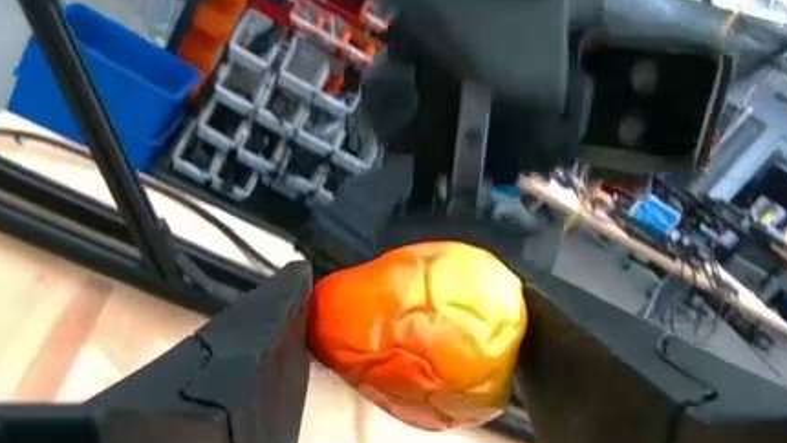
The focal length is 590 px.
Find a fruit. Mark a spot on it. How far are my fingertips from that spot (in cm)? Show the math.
Where the fingertips would meet: at (404, 282), depth ≈ 10.9 cm
Fruit: at (420, 313), depth ≈ 8.8 cm
Forward = object depth − fingertip depth = 8.8 − 10.9 = -2.1 cm
Right of the fingertips ≈ 0.0 cm
Down from the fingertips ≈ 0.1 cm
Distance = √(forward² + right² + down²) = √((-2.1)² + 0.0² + 0.1²) = 2.1 cm
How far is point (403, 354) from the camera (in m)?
0.087
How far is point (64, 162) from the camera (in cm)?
58.4
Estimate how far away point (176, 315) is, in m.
0.507
